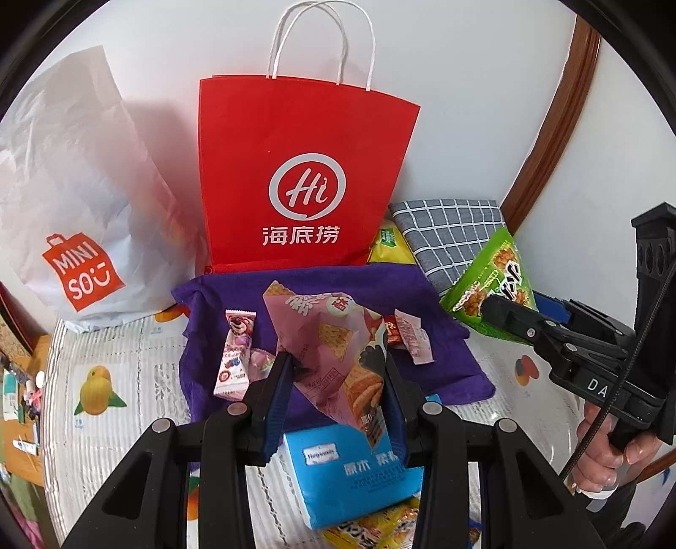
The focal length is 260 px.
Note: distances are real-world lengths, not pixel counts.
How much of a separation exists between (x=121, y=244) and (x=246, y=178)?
0.465 ft

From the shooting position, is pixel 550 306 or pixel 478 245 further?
pixel 478 245

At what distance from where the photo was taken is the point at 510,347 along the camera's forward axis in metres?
0.37

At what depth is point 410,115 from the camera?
0.23 m

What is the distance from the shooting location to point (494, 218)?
50.9cm

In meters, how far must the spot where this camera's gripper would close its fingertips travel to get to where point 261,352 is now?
0.16

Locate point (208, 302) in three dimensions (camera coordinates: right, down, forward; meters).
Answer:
(-0.153, 0.011, 0.292)

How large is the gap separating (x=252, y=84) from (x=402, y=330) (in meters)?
0.32

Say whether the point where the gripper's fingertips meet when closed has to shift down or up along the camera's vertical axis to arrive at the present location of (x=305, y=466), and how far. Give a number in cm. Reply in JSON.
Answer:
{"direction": "down", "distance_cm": 9.9}

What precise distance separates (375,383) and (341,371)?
1.7 centimetres

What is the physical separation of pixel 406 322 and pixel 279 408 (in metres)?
0.27

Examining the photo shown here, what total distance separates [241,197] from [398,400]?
24.1cm

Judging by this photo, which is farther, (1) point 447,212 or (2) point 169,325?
(1) point 447,212

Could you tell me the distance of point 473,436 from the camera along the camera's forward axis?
0.07 meters

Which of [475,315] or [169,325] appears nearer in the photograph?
[475,315]

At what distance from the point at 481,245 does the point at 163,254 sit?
1.826ft

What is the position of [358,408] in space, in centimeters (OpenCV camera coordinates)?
(1.0, 4.4, 9.3)

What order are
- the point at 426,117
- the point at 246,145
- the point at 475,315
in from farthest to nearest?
the point at 426,117 > the point at 246,145 > the point at 475,315

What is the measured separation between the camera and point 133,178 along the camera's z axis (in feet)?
0.56

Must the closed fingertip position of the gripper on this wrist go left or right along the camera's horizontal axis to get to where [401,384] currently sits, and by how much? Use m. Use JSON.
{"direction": "right", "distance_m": 0.026}

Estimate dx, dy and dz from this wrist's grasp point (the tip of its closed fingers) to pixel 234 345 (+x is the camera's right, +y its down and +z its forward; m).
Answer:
(-0.102, 0.020, 0.124)

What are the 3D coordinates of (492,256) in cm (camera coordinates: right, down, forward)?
(10.4, -2.4, 14.7)

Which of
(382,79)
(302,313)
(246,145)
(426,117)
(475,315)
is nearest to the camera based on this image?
(302,313)

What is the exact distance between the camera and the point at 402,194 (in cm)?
44.0

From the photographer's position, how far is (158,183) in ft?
0.74

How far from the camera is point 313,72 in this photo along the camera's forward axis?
23.5cm

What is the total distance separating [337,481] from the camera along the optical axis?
0.533ft
